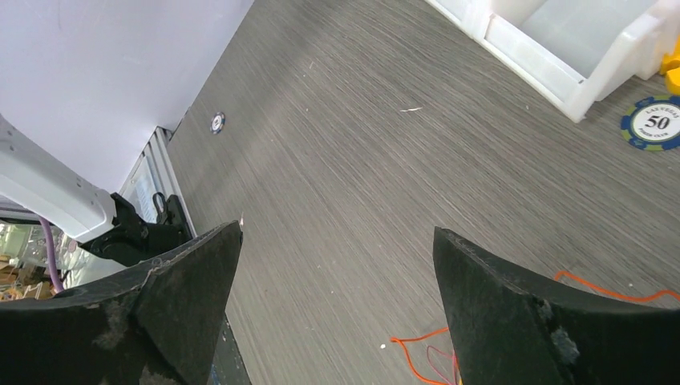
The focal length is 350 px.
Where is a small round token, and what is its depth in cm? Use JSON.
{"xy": [650, 120], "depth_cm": 24.0}
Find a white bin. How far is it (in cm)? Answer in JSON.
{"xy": [574, 44], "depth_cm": 28.1}
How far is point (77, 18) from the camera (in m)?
0.572
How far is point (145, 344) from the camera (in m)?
0.079
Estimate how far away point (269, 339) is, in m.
0.428
